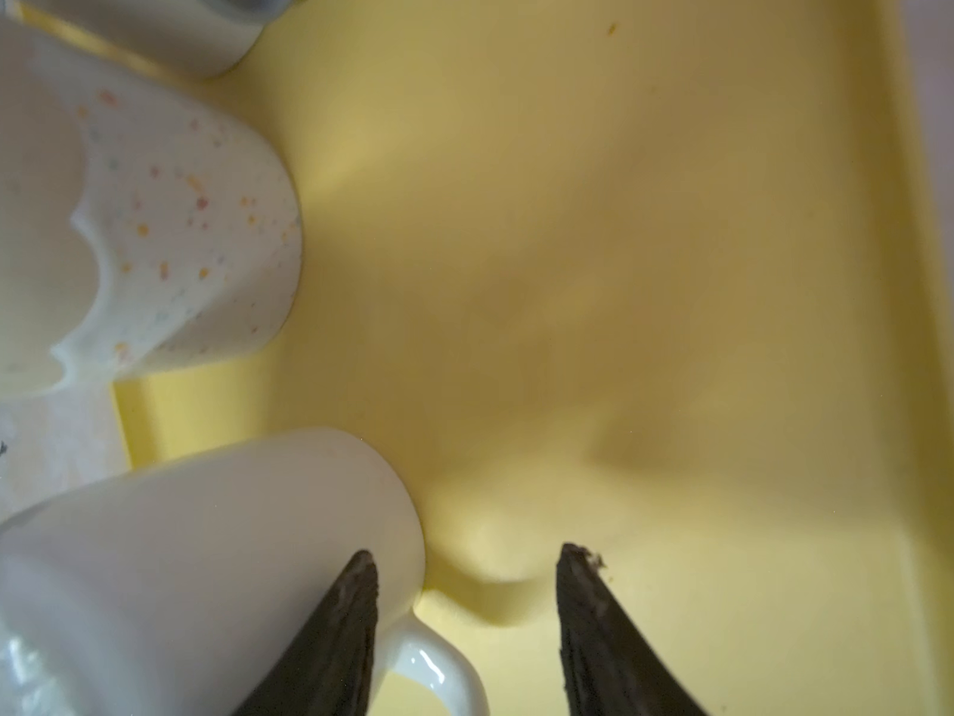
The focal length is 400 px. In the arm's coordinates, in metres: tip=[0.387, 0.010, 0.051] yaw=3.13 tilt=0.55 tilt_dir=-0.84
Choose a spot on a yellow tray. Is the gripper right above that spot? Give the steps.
Yellow tray: pixel (620, 309)
Where the gripper would land: (503, 501)
Error right in the picture ≈ 0.034 m
Error up in the picture ≈ 0.057 m
Picture right, in the arm's axes = (cos(yaw), sin(yaw)) = (cos(3.13), sin(3.13)) = (-1.000, 0.012)
Picture up, in the arm's axes = (-sin(yaw), cos(yaw)) = (-0.012, -1.000)
Move = error right × picture right + error up × picture up = 0.034 × (-1.000, 0.012) + 0.057 × (-0.012, -1.000) = (-0.035, -0.057) m
New position = tip + move = (0.387, 0.010) + (-0.035, -0.057) = (0.352, -0.047) m
Length of the move = √((-0.035)² + (-0.057)²) = 0.067 m
Lined up (within 0.02 m)? 0.067 ≥ 0.02, so no
